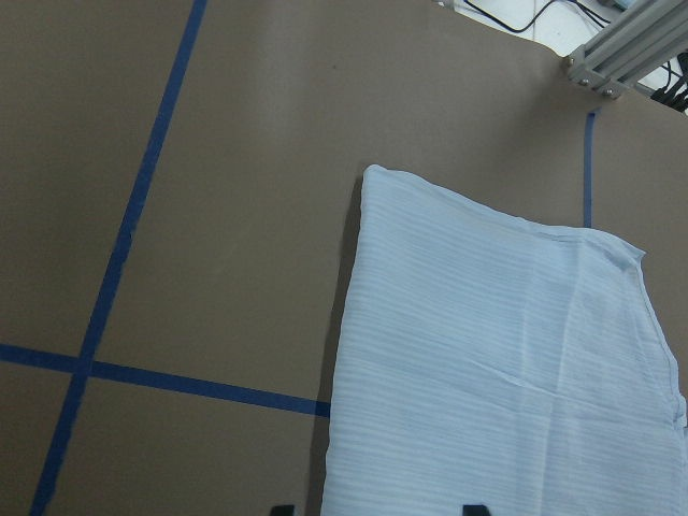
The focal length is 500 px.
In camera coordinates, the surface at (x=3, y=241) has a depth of 0.316 meters.
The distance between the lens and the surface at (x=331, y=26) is 0.446 meters.
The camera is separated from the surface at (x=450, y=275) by 0.420 meters.
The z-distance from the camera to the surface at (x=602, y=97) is 0.545 meters.
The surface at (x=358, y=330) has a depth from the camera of 0.376 meters.
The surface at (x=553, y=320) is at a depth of 0.444 meters.
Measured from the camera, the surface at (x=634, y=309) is 0.481 meters away.
